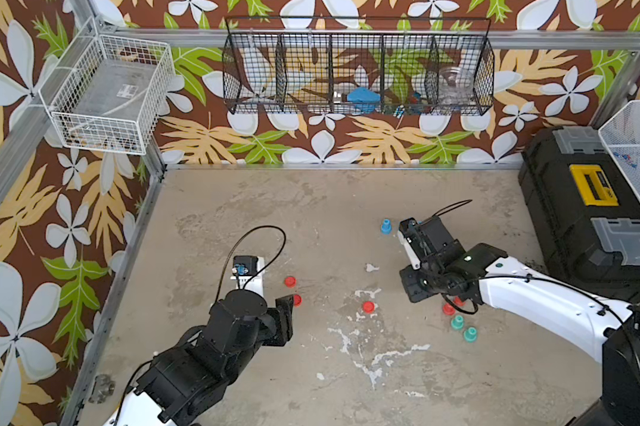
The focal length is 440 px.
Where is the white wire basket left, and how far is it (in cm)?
(100, 91), 87.5 cm
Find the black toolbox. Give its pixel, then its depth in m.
(586, 218), 0.897 m
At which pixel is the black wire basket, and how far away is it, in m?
(363, 66), 1.021 m
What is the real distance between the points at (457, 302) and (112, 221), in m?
0.816
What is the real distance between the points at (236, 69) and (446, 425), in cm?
86.2
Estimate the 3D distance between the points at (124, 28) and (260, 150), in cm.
43.7
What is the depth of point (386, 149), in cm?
123.6
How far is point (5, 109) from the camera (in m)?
0.697
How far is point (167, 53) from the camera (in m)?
0.938
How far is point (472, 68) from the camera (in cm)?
98.5
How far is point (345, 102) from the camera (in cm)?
96.6
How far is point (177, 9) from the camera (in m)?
0.922
